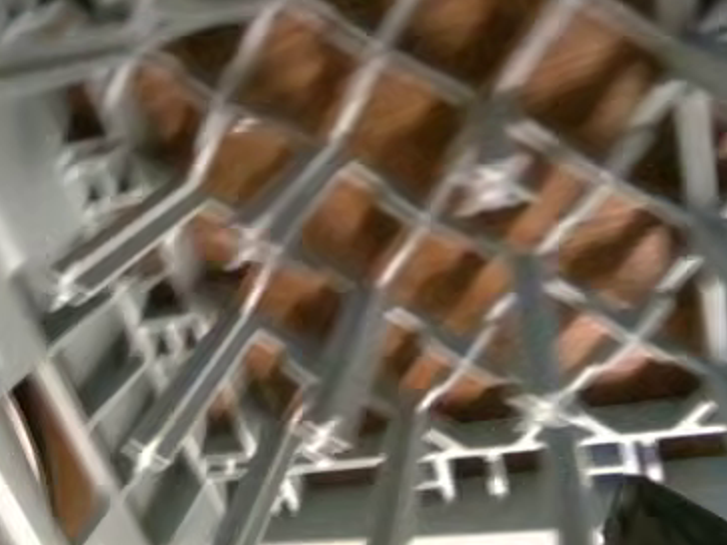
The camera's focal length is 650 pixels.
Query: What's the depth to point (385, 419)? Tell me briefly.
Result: Point (385, 419) sits about 10.7 inches away.
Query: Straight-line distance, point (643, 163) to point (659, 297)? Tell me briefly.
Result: ~1.7 inches
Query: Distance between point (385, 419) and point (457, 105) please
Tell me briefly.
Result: ~5.1 inches
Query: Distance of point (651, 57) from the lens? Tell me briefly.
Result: About 7.9 inches from the camera.
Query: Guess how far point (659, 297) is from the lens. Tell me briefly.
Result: About 8.4 inches.
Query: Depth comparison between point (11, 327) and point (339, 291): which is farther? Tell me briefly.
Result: point (339, 291)
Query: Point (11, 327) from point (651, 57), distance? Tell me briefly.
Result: About 8.4 inches apart.
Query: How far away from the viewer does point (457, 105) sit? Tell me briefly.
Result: I'd say 8.5 inches.
